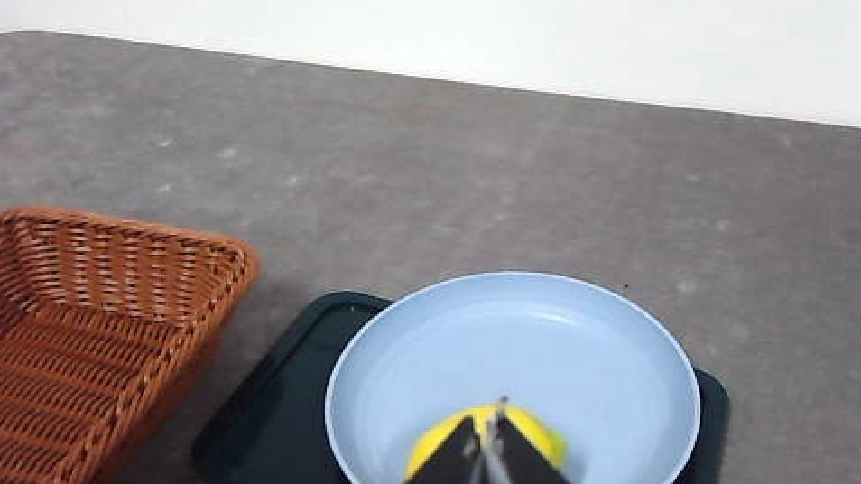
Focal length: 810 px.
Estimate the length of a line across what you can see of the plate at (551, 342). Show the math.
Physical span ~ 19.5 cm
Opposite edges: (330, 380), (697, 406)
Span in pixels = sqrt((697 - 330)**2 + (406 - 380)**2) = 368 px
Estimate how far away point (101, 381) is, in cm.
47.3
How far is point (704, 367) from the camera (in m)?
0.489
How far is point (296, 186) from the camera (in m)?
0.659
